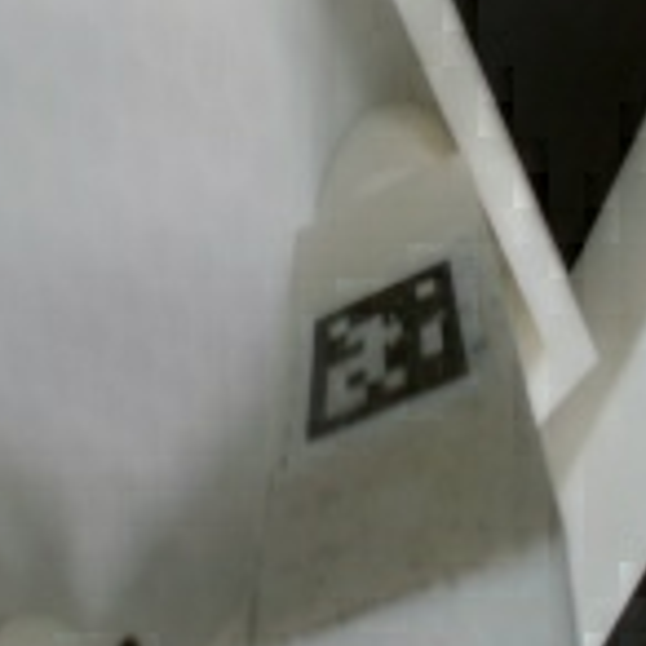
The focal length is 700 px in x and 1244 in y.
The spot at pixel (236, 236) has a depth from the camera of 15 centimeters.
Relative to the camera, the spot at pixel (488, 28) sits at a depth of 14 centimeters.
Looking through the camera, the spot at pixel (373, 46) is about 14 centimeters away.
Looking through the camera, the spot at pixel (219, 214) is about 15 centimeters away.
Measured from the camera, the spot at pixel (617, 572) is 14 centimeters away.
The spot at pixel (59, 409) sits 16 centimeters from the camera.
